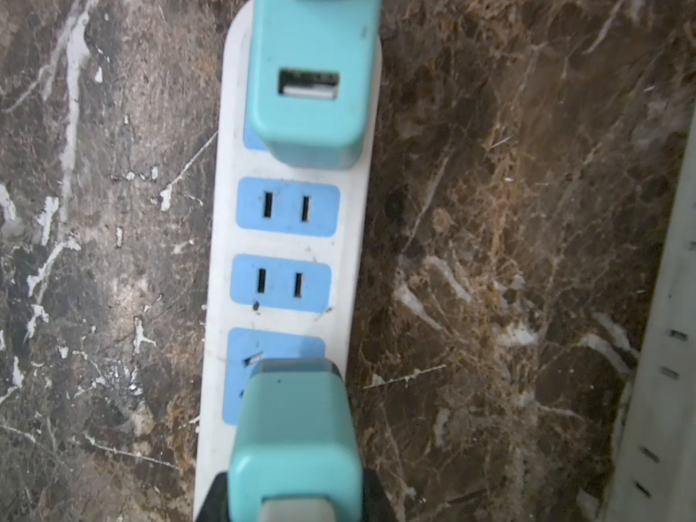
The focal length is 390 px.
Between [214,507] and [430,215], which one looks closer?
[214,507]

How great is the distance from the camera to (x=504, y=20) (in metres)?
0.151

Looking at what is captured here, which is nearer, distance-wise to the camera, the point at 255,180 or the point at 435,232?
the point at 255,180

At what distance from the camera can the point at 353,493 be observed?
0.071 meters

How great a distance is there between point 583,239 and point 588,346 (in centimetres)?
4.0

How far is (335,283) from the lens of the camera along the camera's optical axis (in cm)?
12.9

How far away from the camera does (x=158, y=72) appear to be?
0.146m

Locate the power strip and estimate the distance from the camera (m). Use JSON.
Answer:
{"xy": [283, 242], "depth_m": 0.126}

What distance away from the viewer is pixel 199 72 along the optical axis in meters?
0.147

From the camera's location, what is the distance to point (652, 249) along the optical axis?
0.163 meters

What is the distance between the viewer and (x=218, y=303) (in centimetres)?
12.8

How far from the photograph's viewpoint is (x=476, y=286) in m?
0.161

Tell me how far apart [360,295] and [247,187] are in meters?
0.062

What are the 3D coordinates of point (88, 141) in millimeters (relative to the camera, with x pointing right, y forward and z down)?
(-107, 147, -46)

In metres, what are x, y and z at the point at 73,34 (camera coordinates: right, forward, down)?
(-0.110, 0.143, -0.085)

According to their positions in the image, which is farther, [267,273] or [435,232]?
[435,232]

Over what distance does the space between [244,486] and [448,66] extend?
14.6 cm

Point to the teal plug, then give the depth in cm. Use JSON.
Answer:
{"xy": [295, 449], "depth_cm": 7.0}

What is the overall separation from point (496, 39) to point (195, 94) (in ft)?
0.376
